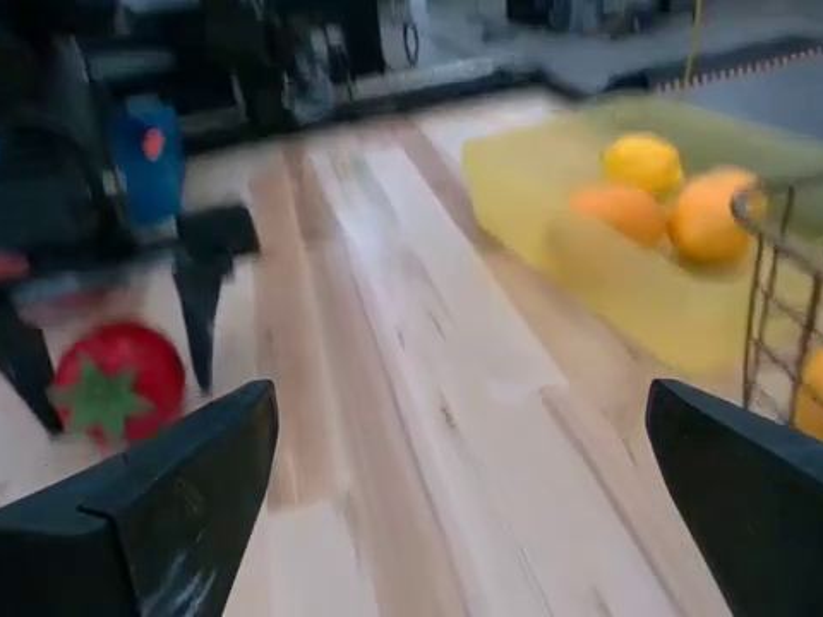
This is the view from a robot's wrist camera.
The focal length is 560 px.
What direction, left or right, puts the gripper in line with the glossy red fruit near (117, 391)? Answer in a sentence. In the photo, the glossy red fruit near (117, 391) is found to the left of the gripper.
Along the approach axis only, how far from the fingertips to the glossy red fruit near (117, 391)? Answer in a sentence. For the fingertips to be even with the glossy red fruit near (117, 391), the arm must advance 6.0 in.
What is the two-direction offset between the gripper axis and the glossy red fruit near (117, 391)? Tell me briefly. Go 6.4 in to the left and 3.2 in down.
